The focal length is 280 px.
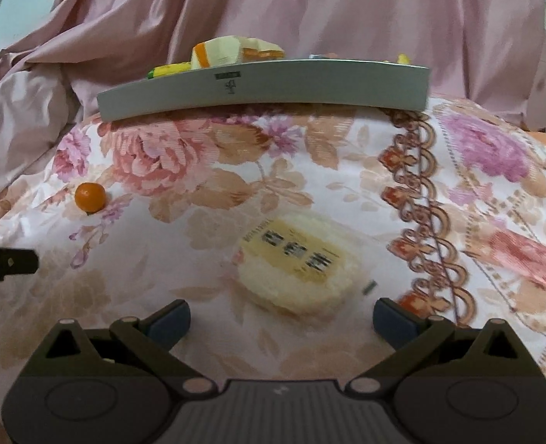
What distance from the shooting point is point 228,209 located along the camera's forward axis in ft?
0.744

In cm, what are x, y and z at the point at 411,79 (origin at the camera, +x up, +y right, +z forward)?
(11.0, 10.4, 18.0)

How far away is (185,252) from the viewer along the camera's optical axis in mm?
194

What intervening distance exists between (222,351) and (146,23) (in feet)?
1.724

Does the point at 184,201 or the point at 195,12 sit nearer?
the point at 184,201

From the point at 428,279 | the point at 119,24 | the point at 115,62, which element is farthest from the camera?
the point at 115,62

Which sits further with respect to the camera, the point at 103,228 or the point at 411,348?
the point at 103,228

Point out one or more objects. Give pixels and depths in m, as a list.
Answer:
- floral bedspread [316,181]: 0.243 m
- pale packaged pastry [297,264]: 0.151 m
- grey tray [262,89]: 0.220 m

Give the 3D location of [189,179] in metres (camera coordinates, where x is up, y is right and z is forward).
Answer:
(0.042, -0.082, 0.270)

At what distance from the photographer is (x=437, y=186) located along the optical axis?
0.213 metres

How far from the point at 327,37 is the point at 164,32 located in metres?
0.303

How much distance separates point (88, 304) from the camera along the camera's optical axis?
159mm

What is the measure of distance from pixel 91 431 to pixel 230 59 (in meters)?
0.254

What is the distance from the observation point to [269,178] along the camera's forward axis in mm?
254

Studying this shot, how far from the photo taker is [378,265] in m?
0.169

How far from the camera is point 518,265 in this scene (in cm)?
13.8

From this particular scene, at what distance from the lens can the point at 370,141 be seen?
9.00 inches

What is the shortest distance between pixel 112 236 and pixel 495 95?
694mm
